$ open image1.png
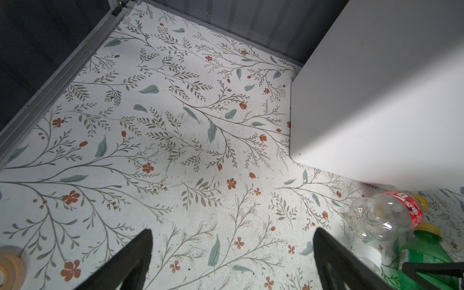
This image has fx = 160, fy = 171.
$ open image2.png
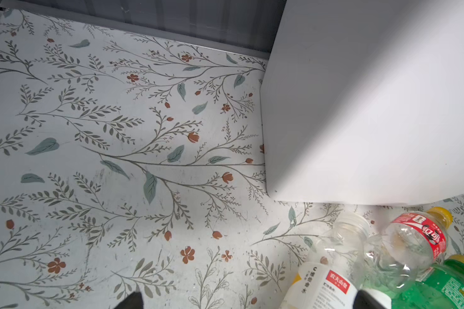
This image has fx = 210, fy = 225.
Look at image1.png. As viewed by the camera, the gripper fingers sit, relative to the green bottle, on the left.
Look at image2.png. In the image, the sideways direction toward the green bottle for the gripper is right.
